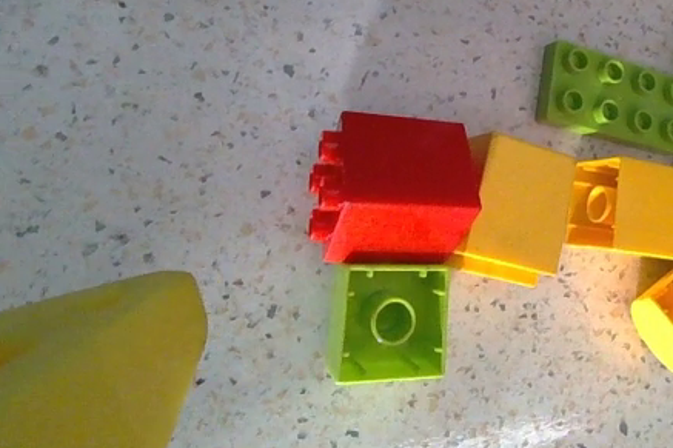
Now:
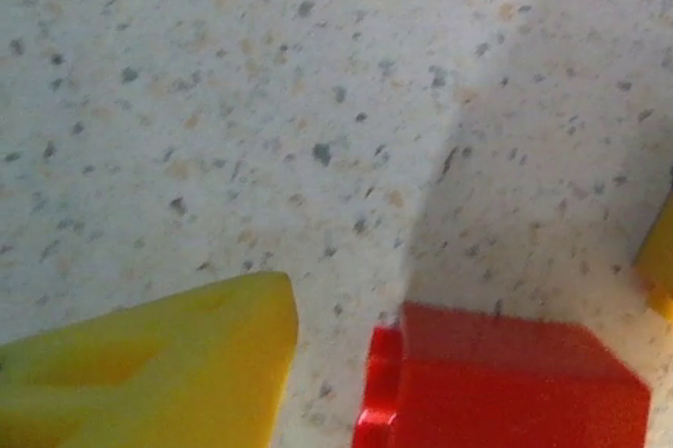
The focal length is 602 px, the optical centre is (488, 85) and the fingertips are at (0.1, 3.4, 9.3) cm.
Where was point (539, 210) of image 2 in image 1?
[417, 108]
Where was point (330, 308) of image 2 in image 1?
[293, 161]
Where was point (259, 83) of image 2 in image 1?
[251, 27]
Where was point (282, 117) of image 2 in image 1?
[264, 47]
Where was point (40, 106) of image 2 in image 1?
[111, 32]
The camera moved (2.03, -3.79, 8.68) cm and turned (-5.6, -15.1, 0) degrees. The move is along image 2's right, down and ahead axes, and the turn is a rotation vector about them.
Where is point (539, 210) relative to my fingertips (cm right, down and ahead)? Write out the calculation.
Match in image 1: (417, 108)
Lens distortion: small
With the camera's turn undone = (417, 108) rotated by (5.6, 15.1, 0) degrees = (577, 49)
Shift in y = 49 - 210 = -161 px
Pixels from centre = 49 - 85 = -36 px
Depth = (focal length * move down - pixels from centre * move ahead) / shift = (602 * (-3.79) - (-36) * 8.68) / (-161) = (-2281.58 - (-312.48)) / (-161) = -1969.1 / (-161) = 12.2 cm
Right of the camera = (x - centre x) * depth / focal length = (539 - 488) * 12.2 / 602 = 1.0 cm
Down from the camera = (y - centre y) * depth / focal length = (210 - 85) * 12.2 / 602 = 2.5 cm
From the fingertips = (right, down, depth) - fingertips = (1.0, 2.5, 12.2) - (0.1, 3.4, 9.3) = (0.9, -0.9, 2.9) cm
Between the fingers? no
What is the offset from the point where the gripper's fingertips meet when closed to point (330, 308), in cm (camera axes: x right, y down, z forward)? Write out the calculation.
Match in image 1: (293, 161)
Lens distortion: small
With the camera's turn undone = (293, 161) rotated by (5.6, 15.1, 0) degrees = (459, 99)
Shift in y = 99 - 308 = -209 px
Pixels from centre = 99 - 85 = 14 px
Depth = (focal length * move down - pixels from centre * move ahead) / shift = (602 * (-3.79) - 14 * 8.68) / (-209) = (-2281.58 - 121.52) / (-209) = -2403.1 / (-209) = 11.5 cm
Right of the camera = (x - centre x) * depth / focal length = (330 - 488) * 11.5 / 602 = -3.0 cm
Down from the camera = (y - centre y) * depth / focal length = (308 - 85) * 11.5 / 602 = 4.3 cm
From the fingertips = (right, down, depth) - fingertips = (-3.0, 4.3, 11.5) - (0.1, 3.4, 9.3) = (-3.1, 0.9, 2.2) cm
Between the fingers? maybe
